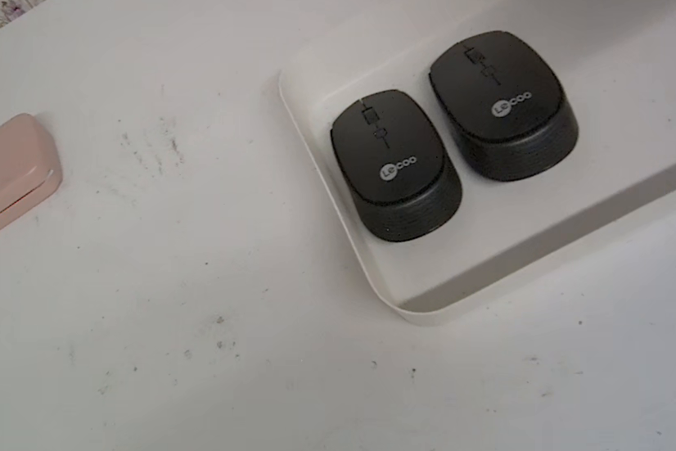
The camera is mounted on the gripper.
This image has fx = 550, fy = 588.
### Check whether the width of the black mouse at (x=395, y=163) is under 3 cm.
(A) Yes
(B) No
(B) No

### Estimate how far from the lens the black mouse at (x=395, y=163) is.
(A) 15 cm
(B) 31 cm
(C) 10 cm
(D) 21 cm
(B) 31 cm

